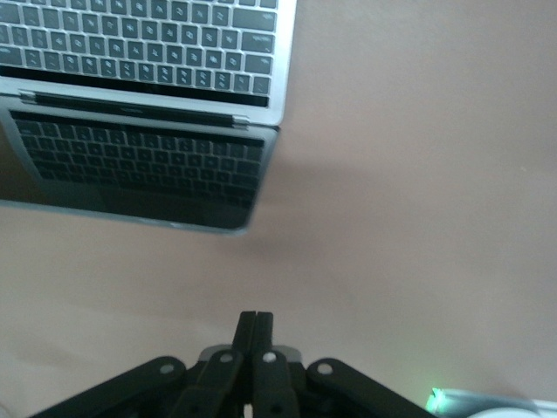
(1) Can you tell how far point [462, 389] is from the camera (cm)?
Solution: approximately 45.2 cm
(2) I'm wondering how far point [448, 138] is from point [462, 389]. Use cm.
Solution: approximately 34.6 cm
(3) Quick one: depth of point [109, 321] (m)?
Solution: approximately 0.448 m
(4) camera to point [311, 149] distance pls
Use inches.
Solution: approximately 13.8 in
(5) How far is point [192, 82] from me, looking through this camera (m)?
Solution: approximately 0.328 m
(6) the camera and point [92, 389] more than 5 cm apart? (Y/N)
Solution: Y
